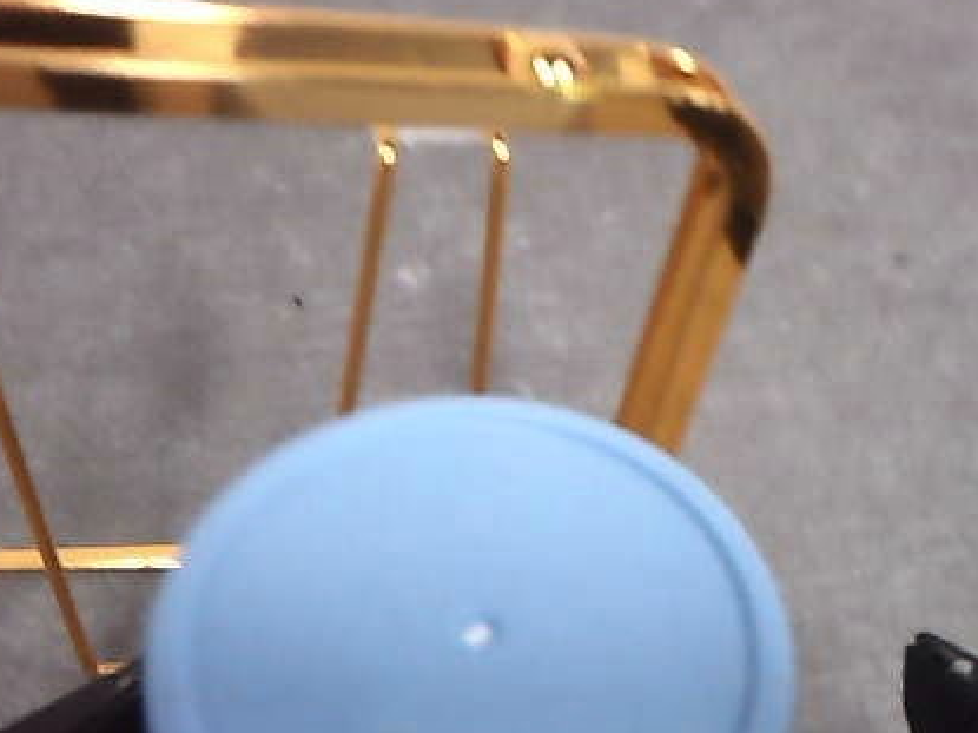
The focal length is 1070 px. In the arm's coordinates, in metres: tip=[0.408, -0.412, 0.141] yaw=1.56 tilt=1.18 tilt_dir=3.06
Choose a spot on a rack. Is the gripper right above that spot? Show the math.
Rack: pixel (250, 69)
Spot straight below the gripper: (547, 675)
Offset right in the image: about -0.041 m
Offset up in the image: about 0.031 m
Image right, in the arm's axes = (cos(yaw), sin(yaw)) = (cos(1.56), sin(1.56)) = (0.011, 1.000)
Image up, in the arm's axes = (-sin(yaw), cos(yaw)) = (-1.000, 0.011)
Move = offset right * image right + offset up * image up = -0.041 * (0.011, 1.000) + 0.031 * (-1.000, 0.011) = (-0.031, -0.041) m
Goal = tip + move = (0.408, -0.412) + (-0.031, -0.041) = (0.377, -0.453) m
Distance to move = sqrt((-0.031)^2 + (-0.041)^2) = 0.051 m
Lined up (within 0.02 m)? 0.051 >= 0.02, so no
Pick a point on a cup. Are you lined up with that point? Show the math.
Cup: pixel (472, 646)
Spot straight below the gripper: (547, 675)
Offset right in the image: about -0.012 m
Offset up in the image: about -0.018 m (measured parallel to the ground, though from here the point appears above the landing spot)
Image right, in the arm's axes = (cos(yaw), sin(yaw)) = (cos(1.56), sin(1.56)) = (0.011, 1.000)
Image up, in the arm's axes = (-sin(yaw), cos(yaw)) = (-1.000, 0.011)
Move = offset right * image right + offset up * image up = -0.012 * (0.011, 1.000) + (-0.018) * (-1.000, 0.011) = (0.018, -0.012) m
Goal = tip + move = (0.408, -0.412) + (0.018, -0.012) = (0.426, -0.424) m
Distance to move = sqrt(0.018^2 + (-0.012)^2) = 0.022 m
Lined up (within 0.02 m)? 0.022 >= 0.02, so no
